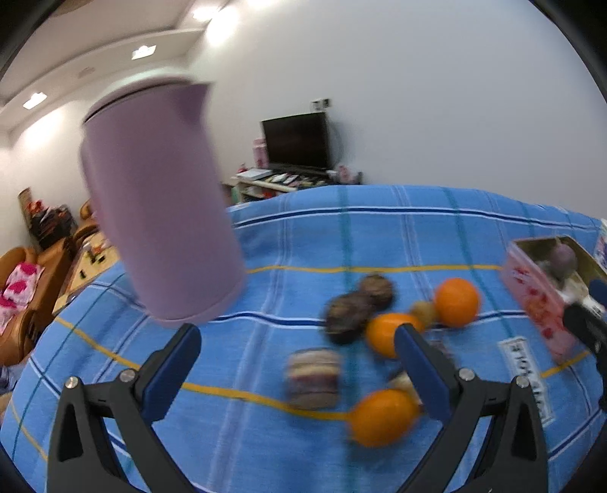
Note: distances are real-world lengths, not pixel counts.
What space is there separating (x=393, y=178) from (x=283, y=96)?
1.26m

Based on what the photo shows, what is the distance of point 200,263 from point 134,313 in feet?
0.42

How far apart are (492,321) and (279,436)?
0.21 m

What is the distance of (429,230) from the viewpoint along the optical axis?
257 millimetres

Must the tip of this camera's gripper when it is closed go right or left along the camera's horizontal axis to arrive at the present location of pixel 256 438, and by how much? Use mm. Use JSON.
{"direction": "left", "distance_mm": 25}

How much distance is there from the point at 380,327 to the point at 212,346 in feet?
0.47

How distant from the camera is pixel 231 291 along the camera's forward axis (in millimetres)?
233

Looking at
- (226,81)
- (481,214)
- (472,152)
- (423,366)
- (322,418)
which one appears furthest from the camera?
(226,81)

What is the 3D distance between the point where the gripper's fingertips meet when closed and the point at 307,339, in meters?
0.06

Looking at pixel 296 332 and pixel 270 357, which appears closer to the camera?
pixel 270 357

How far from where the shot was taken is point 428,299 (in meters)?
0.20

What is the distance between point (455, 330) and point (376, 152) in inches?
59.22

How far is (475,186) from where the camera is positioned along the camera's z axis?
3.184ft

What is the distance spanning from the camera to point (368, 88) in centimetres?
116.5

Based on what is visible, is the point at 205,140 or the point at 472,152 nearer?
the point at 205,140

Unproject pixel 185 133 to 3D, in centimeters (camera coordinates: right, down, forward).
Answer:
(-8.9, -10.1, 15.0)

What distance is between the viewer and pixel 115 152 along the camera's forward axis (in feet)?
0.40

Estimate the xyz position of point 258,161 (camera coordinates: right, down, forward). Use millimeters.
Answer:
(-398, -1023, 2252)

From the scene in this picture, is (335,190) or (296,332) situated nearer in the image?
(296,332)

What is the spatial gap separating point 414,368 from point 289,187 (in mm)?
1689

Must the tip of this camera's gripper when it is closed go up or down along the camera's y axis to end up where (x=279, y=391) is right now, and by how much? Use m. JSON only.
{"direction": "down", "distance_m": 0.056}

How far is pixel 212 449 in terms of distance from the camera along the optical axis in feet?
0.34

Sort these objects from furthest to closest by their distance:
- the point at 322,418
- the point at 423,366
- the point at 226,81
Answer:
the point at 226,81 > the point at 322,418 > the point at 423,366

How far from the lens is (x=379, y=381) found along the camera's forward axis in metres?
0.14

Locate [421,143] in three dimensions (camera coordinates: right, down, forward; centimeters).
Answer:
(74.5, -69.3, 111.8)

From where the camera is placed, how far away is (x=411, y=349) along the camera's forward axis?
89 mm

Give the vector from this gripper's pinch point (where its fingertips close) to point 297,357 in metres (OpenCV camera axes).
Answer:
(0.001, 0.027, 0.008)
